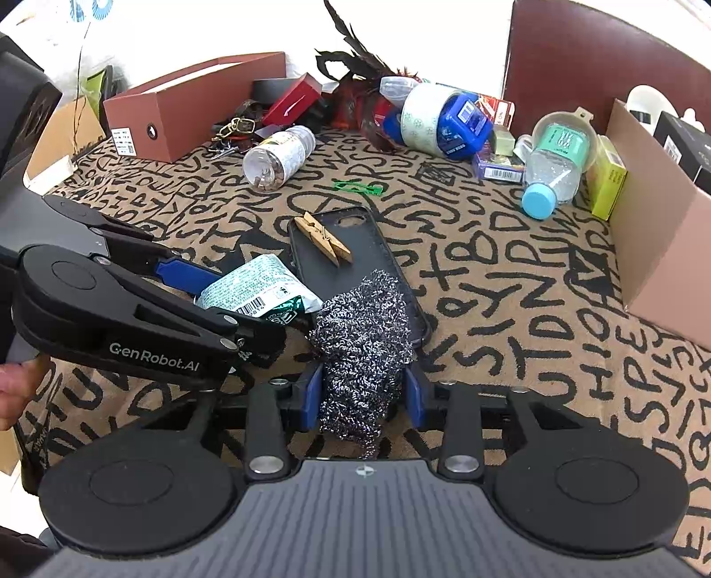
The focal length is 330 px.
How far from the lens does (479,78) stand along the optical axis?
383 mm

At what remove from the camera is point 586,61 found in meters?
0.280

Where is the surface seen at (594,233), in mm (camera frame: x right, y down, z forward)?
(220, -55, 261)

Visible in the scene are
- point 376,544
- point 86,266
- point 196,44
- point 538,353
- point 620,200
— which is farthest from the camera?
point 196,44

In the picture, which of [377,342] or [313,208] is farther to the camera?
[313,208]

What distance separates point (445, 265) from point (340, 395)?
0.140 metres

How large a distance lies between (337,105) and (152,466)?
0.461m

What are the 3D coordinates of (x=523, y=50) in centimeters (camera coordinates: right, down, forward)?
(20.9, -31.7, 31.8)

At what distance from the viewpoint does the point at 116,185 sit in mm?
333

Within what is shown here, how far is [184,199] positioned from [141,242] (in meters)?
0.169

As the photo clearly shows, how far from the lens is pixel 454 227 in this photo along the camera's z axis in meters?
0.259

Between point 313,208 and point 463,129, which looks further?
point 463,129

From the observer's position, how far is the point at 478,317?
0.197 metres

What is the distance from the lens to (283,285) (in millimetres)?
175

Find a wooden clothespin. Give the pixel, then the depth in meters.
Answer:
(323, 239), 0.228 meters

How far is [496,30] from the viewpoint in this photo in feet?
1.055

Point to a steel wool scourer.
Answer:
(362, 343)

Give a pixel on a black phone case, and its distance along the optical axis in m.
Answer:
(360, 249), 0.239 m

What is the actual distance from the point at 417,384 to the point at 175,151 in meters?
0.428

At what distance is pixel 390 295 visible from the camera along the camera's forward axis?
15.0 centimetres
